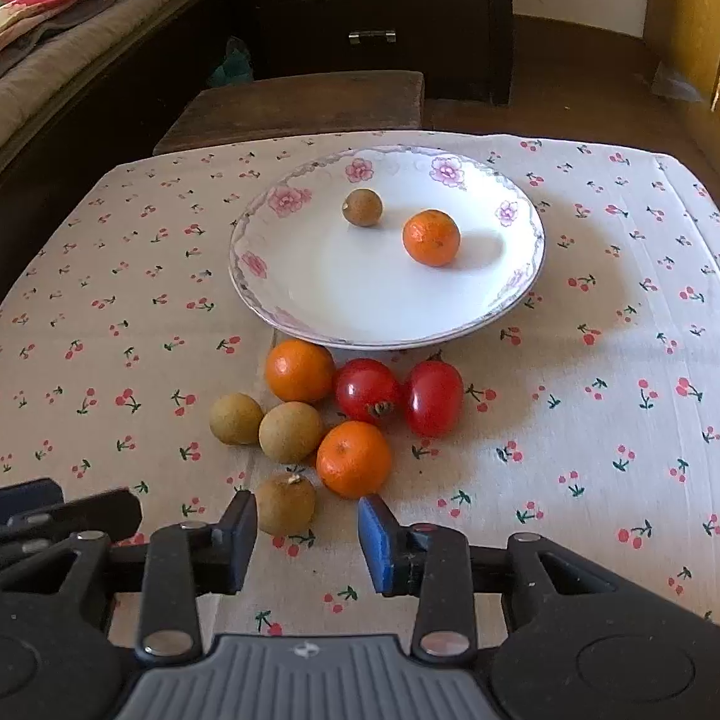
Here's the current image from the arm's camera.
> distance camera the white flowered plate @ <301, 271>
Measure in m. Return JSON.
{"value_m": 0.282}
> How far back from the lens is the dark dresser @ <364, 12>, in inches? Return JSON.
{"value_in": 26.4}
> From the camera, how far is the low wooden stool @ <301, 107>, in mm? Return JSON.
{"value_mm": 418}
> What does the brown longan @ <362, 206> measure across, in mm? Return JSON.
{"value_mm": 25}
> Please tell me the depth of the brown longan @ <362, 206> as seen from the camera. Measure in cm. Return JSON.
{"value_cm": 28.1}
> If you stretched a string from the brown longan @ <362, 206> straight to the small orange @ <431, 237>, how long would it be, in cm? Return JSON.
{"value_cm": 5.6}
